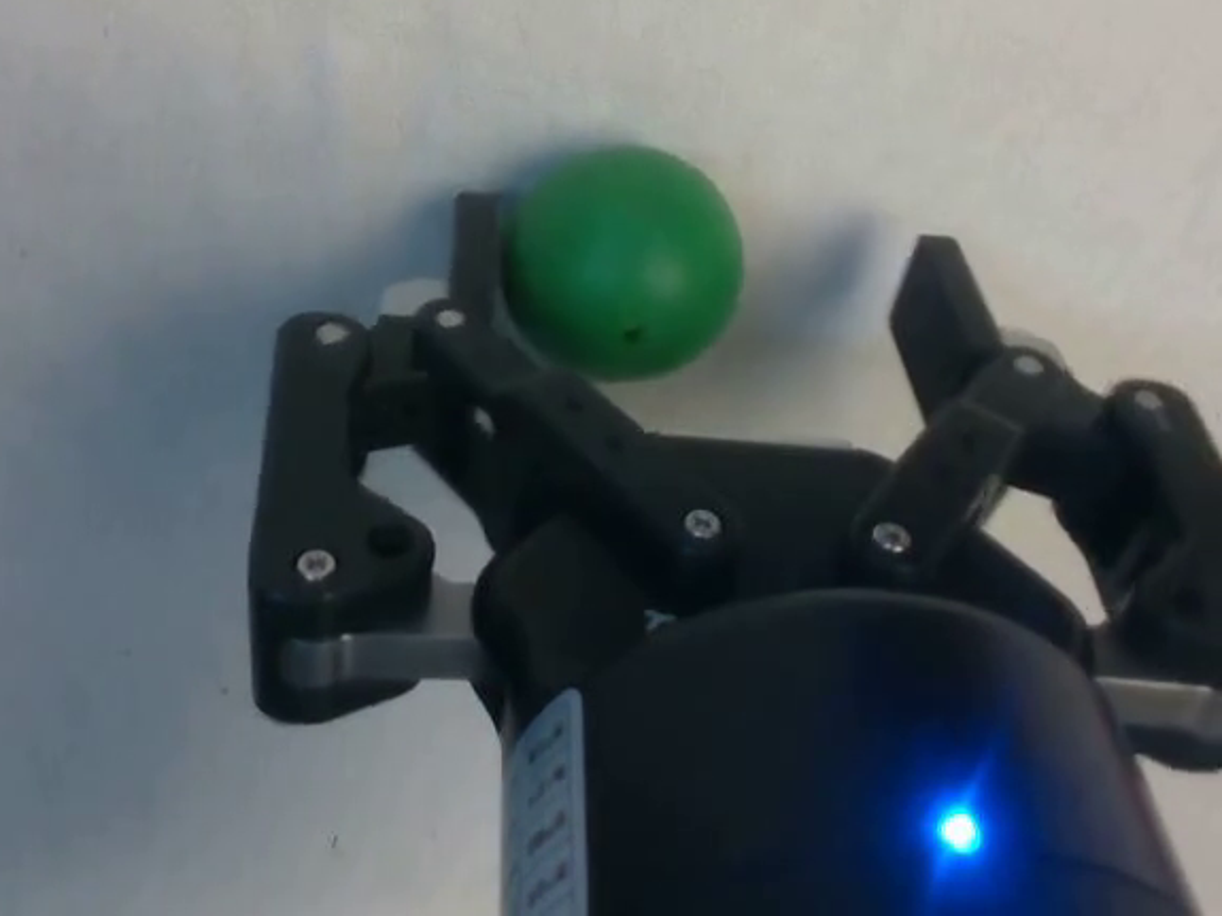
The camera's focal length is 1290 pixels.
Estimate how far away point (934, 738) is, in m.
0.108
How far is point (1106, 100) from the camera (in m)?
0.252
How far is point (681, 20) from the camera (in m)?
0.233
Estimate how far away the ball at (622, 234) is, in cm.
23.3
